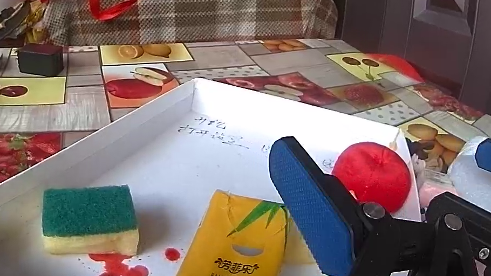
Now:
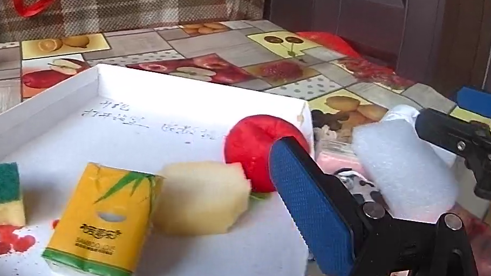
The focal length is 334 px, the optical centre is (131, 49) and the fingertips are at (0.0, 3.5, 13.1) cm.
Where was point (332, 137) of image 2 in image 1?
[422, 166]
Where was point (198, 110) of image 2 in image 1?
[296, 132]
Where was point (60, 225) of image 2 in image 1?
[187, 257]
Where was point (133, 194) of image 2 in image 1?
[269, 226]
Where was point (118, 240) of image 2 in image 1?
[255, 274]
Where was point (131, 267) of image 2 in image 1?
out of view
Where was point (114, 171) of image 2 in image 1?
[246, 200]
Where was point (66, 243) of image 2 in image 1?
out of view
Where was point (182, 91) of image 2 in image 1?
[284, 112]
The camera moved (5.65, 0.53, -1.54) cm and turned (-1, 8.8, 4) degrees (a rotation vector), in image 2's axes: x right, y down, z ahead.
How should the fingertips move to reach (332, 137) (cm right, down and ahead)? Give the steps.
Same point in image 1: (422, 166)
Lens distortion: too large to triangulate
Depth: about 26.8 cm
Right of the camera: about 19.2 cm
Down from the camera: about 8.4 cm
From the fingertips = (right, down, depth) - fingertips = (19.2, 8.4, 26.8) - (0.0, 3.5, 13.1) = (19.2, 4.9, 13.7) cm
Would closing now pinch that exact spot? no
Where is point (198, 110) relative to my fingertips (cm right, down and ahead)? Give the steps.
Same point in image 1: (296, 132)
Lens distortion: too large to triangulate
Depth: about 35.4 cm
Right of the camera: about 7.3 cm
Down from the camera: about 6.7 cm
From the fingertips = (right, down, depth) - fingertips = (7.3, 6.7, 35.4) - (0.0, 3.5, 13.1) = (7.3, 3.2, 22.3) cm
Would closing now pinch that exact spot? no
